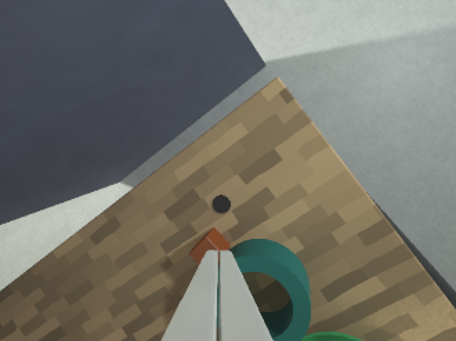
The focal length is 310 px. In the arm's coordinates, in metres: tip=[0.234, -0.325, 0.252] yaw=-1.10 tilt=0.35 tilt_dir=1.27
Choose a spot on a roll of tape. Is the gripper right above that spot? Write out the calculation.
Roll of tape: at (292, 278)
Spot straight below the gripper: (270, 167)
Error right in the picture ≈ 0.030 m
Error up in the picture ≈ -0.108 m
Picture right, in the arm's axes = (cos(yaw), sin(yaw)) = (cos(-1.10), sin(-1.10)) = (0.454, -0.891)
Picture up, in the arm's axes = (-sin(yaw), cos(yaw)) = (0.891, 0.454)
Move = error right * picture right + error up * picture up = 0.030 * (0.454, -0.891) + (-0.108) * (0.891, 0.454) = (-0.083, -0.076) m
Goal = tip + move = (0.234, -0.325) + (-0.083, -0.076) = (0.151, -0.401) m
Length of the move = sqrt((-0.083)^2 + (-0.076)^2) = 0.113 m
Lined up (within 0.02 m)? 0.113 >= 0.02, so no
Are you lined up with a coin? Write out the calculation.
Coin: at (221, 203)
Spot straight below the gripper: (270, 167)
Error right in the picture ≈ -0.058 m
Error up in the picture ≈ -0.049 m
Picture right, in the arm's axes = (cos(yaw), sin(yaw)) = (cos(-1.10), sin(-1.10)) = (0.454, -0.891)
Picture up, in the arm's axes = (-sin(yaw), cos(yaw)) = (0.891, 0.454)
Move = error right * picture right + error up * picture up = -0.058 * (0.454, -0.891) + (-0.049) * (0.891, 0.454) = (-0.070, 0.029) m
Goal = tip + move = (0.234, -0.325) + (-0.070, 0.029) = (0.164, -0.296) m
Length of the move = sqrt((-0.070)^2 + 0.029^2) = 0.076 m
Lined up (within 0.02 m)? 0.076 >= 0.02, so no
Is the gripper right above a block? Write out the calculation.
Block: at (209, 243)
Spot straight below the gripper: (270, 167)
Error right in the picture ≈ -0.065 m
Error up in the picture ≈ -0.088 m
Picture right, in the arm's axes = (cos(yaw), sin(yaw)) = (cos(-1.10), sin(-1.10)) = (0.454, -0.891)
Picture up, in the arm's axes = (-sin(yaw), cos(yaw)) = (0.891, 0.454)
Move = error right * picture right + error up * picture up = -0.065 * (0.454, -0.891) + (-0.088) * (0.891, 0.454) = (-0.108, 0.018) m
Goal = tip + move = (0.234, -0.325) + (-0.108, 0.018) = (0.126, -0.307) m
Length of the move = sqrt((-0.108)^2 + 0.018^2) = 0.109 m
Lined up (within 0.02 m)? 0.109 >= 0.02, so no
